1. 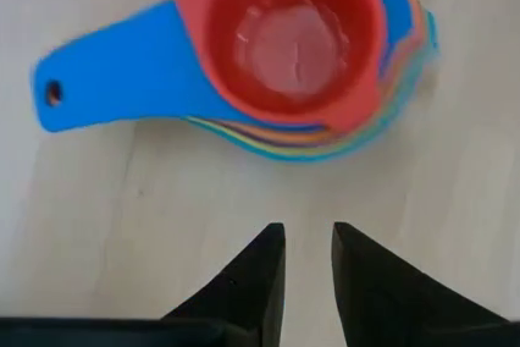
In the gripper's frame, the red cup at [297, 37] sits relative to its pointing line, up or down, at 5.1 centimeters up.
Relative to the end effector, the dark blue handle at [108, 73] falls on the left.
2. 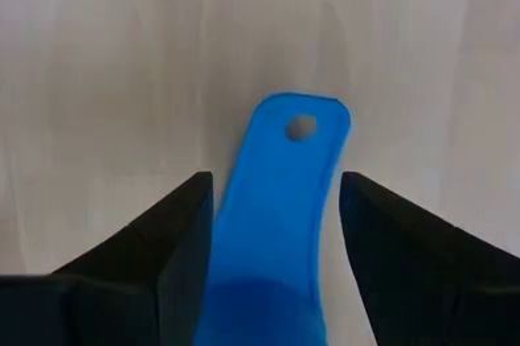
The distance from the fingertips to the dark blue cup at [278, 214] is 3.5 centimeters.
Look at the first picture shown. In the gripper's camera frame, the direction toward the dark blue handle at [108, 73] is up.
